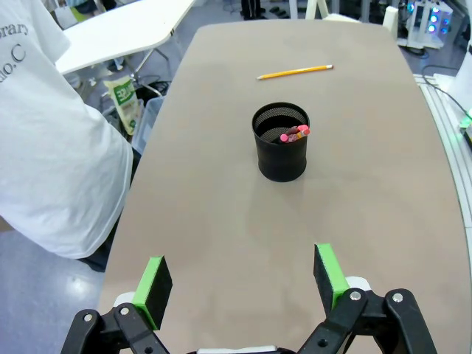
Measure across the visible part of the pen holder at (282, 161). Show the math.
Real size ≈ 12.5 cm
Opposite edges: (280, 102), (280, 181)
Size in the image = 181 - 102 = 79 px
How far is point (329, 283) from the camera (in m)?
0.106
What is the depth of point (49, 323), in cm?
129.6
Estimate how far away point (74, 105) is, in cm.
46.1
